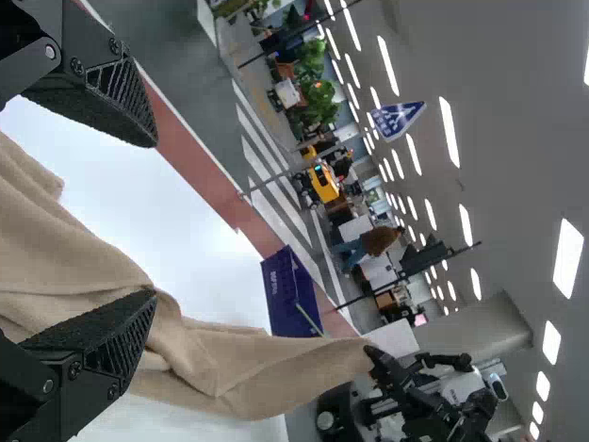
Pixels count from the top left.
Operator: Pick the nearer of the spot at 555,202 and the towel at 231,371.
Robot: the towel at 231,371
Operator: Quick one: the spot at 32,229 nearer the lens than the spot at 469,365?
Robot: yes
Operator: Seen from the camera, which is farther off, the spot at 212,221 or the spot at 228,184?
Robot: the spot at 228,184
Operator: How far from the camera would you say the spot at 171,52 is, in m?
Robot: 3.88 metres
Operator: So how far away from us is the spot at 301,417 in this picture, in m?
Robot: 2.83 metres
